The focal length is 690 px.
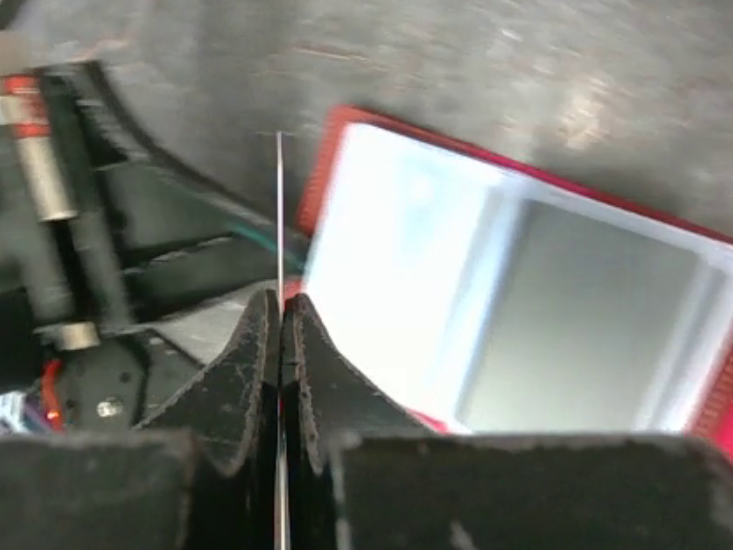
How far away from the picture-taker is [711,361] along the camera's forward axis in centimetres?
21.2

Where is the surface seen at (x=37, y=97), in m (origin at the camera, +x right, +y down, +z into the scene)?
(-0.108, -0.058, 0.213)

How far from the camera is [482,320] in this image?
0.805ft

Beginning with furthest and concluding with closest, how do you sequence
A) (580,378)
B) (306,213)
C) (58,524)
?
(306,213)
(580,378)
(58,524)

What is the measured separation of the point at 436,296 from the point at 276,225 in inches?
2.66

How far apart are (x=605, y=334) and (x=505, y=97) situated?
0.280 feet

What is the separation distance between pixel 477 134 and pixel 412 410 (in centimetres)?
10.5

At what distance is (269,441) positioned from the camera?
0.256 ft

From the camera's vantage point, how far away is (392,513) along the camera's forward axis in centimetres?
3.3

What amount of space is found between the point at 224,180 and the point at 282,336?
21.0 centimetres

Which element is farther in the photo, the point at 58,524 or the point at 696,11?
the point at 696,11

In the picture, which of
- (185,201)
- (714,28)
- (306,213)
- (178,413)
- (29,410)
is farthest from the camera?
(29,410)

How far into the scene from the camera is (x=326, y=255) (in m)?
0.269

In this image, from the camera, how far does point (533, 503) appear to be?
0.034 m

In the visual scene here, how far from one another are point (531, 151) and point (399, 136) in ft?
0.152

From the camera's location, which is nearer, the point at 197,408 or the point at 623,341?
the point at 197,408

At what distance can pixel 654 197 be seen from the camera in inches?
8.69

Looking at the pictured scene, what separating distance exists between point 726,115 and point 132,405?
0.969 feet

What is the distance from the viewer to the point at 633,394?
0.733 feet

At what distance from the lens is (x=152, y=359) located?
1.175ft

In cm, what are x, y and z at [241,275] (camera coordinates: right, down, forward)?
(-5.0, 0.0, 27.0)

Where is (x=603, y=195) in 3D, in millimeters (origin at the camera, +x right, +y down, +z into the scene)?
(75, -25, 226)

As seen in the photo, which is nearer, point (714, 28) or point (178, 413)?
point (178, 413)
